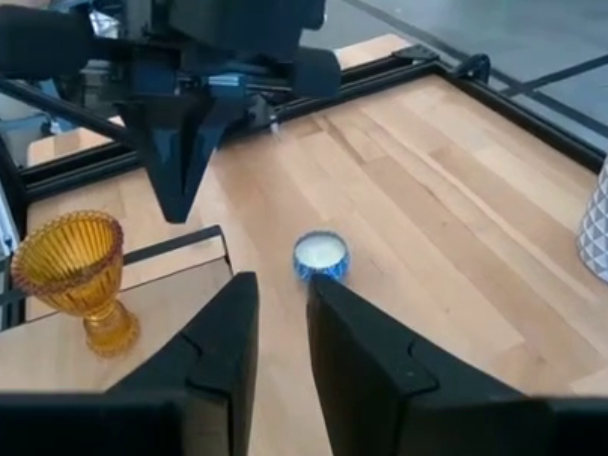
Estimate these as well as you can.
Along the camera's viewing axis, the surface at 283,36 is twenty centimetres out.
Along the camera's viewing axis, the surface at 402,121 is seventy-eight centimetres out.
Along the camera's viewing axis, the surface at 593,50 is two hundred sixty-seven centimetres out.
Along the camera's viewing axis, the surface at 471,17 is three hundred twelve centimetres out.
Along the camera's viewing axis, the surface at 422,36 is two hundred ninety-seven centimetres out.
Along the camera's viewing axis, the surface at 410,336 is eight centimetres out.
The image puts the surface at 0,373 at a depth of thirty-two centimetres.
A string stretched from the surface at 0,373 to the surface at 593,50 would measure three hundred seven centimetres.
